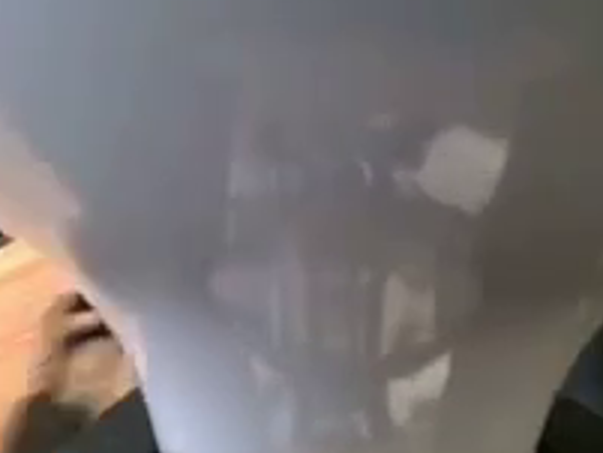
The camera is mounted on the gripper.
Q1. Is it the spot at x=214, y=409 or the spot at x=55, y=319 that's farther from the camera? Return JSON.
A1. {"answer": "spot at x=55, y=319"}

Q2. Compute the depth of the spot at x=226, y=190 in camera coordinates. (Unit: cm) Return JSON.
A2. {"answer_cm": 5.7}

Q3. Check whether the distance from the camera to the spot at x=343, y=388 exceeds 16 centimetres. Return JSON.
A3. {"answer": false}

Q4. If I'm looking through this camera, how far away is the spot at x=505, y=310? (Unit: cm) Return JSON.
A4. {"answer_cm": 6.5}

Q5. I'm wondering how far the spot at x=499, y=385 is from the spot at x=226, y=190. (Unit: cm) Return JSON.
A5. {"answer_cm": 2.7}

